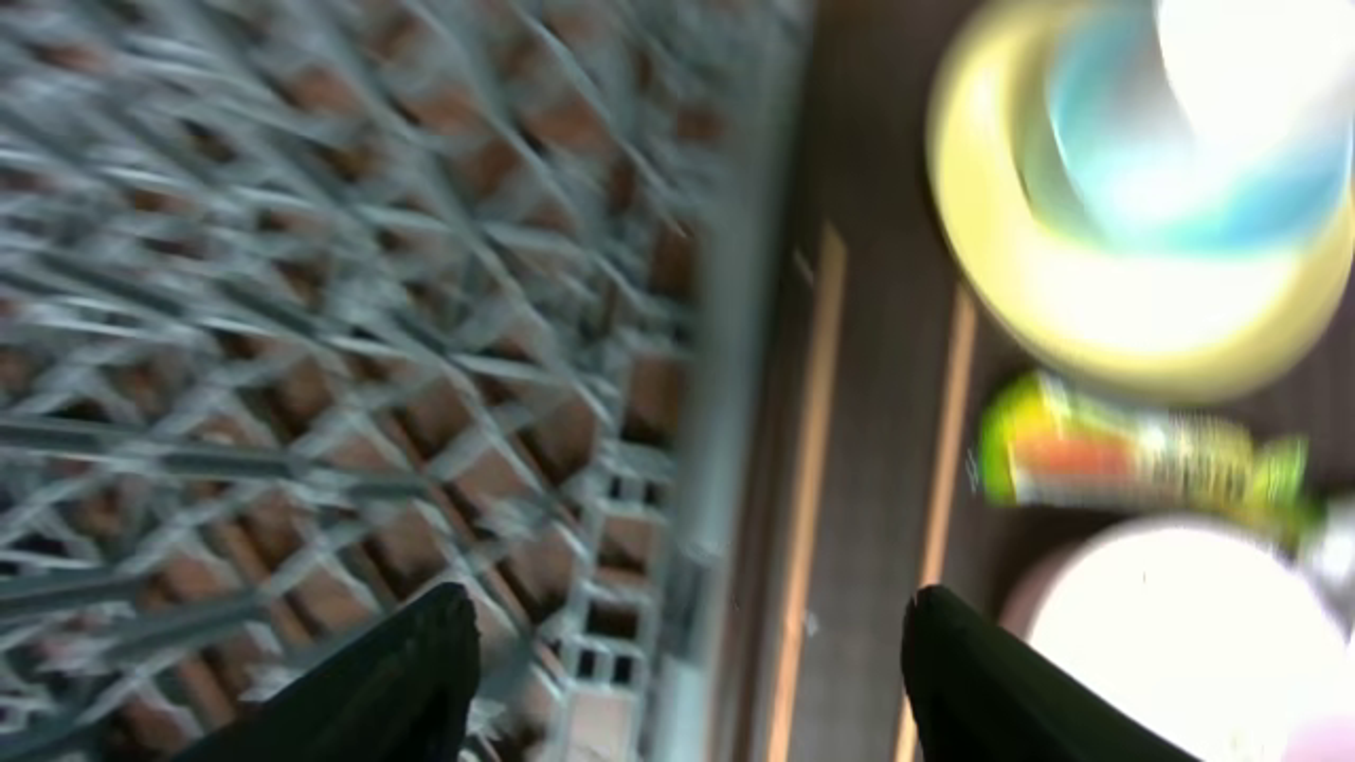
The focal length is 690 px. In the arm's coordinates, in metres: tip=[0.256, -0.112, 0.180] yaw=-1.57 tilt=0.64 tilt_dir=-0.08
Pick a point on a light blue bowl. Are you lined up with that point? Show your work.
Light blue bowl: pixel (1154, 210)
Where the gripper would land if it went straight down: (650, 548)
Offset right in the picture: about 0.186 m
Offset up in the picture: about 0.128 m
Picture right, in the arm's axes = (cos(yaw), sin(yaw)) = (cos(-1.57), sin(-1.57)) = (0.001, -1.000)
Picture up, in the arm's axes = (-sin(yaw), cos(yaw)) = (1.000, 0.001)
Move = offset right * picture right + offset up * picture up = 0.186 * (0.001, -1.000) + 0.128 * (1.000, 0.001) = (0.128, -0.186) m
Target = tip + move = (0.256, -0.112) + (0.128, -0.186) = (0.384, -0.298) m
Distance to move = sqrt(0.128^2 + (-0.186)^2) = 0.226 m
Lined up (within 0.02 m)? 0.226 >= 0.02, so no
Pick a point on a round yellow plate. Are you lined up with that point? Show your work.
Round yellow plate: pixel (1182, 329)
Where the gripper would land if it went straight down: (650, 548)
Offset right in the picture: about 0.229 m
Offset up in the picture: about 0.094 m
Picture right, in the arm's axes = (cos(yaw), sin(yaw)) = (cos(-1.57), sin(-1.57)) = (0.001, -1.000)
Picture up, in the arm's axes = (-sin(yaw), cos(yaw)) = (1.000, 0.001)
Move = offset right * picture right + offset up * picture up = 0.229 * (0.001, -1.000) + 0.094 * (1.000, 0.001) = (0.094, -0.229) m
Target = tip + move = (0.256, -0.112) + (0.094, -0.229) = (0.350, -0.341) m
Distance to move = sqrt(0.094^2 + (-0.229)^2) = 0.248 m
Lined up (within 0.02 m)? 0.248 >= 0.02, so no
